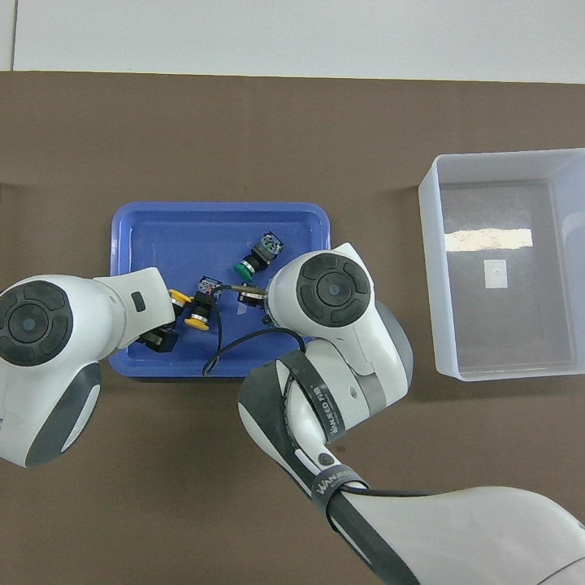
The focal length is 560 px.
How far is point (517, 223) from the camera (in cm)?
89.5
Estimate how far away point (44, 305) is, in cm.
45.5
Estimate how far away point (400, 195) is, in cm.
90.2
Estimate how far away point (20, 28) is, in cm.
93.9
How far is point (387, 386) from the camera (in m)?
0.55
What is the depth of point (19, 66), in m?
0.93
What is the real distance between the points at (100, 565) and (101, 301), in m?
0.50
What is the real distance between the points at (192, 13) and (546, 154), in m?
0.63
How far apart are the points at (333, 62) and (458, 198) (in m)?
0.31
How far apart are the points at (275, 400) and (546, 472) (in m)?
0.56
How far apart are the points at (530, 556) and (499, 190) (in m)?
0.67
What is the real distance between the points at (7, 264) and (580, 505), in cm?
96.0
